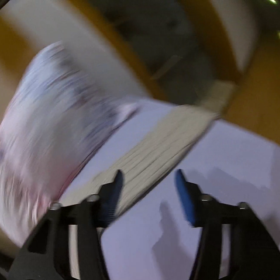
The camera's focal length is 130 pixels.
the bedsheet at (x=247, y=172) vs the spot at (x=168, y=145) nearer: bedsheet at (x=247, y=172)
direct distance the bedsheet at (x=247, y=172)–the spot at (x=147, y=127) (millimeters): 211
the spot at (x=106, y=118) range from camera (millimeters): 328
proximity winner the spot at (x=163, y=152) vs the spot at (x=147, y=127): spot at (x=163, y=152)
